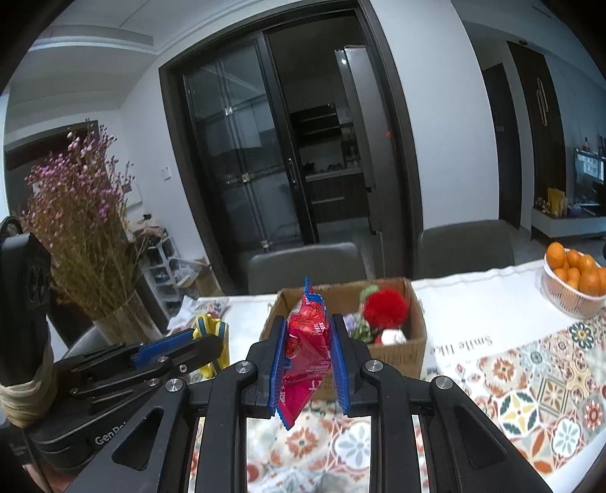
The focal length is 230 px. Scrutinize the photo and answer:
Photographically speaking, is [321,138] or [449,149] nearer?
[449,149]

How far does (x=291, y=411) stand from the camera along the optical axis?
0.115m

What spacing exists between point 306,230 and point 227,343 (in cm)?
145.0

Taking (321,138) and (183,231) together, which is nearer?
(183,231)

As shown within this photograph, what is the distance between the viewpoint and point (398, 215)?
1.548 m

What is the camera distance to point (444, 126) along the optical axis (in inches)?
39.66

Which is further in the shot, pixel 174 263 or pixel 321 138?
pixel 321 138

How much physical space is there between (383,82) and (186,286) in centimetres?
195.1

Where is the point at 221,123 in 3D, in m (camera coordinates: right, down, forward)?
(-0.595, -0.960, 1.341)

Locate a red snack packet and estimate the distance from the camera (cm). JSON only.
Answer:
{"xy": [305, 353], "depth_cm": 11.4}

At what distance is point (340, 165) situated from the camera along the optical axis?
333.5 cm

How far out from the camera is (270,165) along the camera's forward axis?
1.439 metres

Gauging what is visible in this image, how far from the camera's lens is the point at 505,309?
1.306 feet

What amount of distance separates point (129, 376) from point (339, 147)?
3687 millimetres

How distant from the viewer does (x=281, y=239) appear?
1693mm

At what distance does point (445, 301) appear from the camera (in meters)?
0.500

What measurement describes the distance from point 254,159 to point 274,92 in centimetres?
48.2

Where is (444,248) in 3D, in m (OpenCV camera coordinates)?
(0.413, -0.037, 0.613)
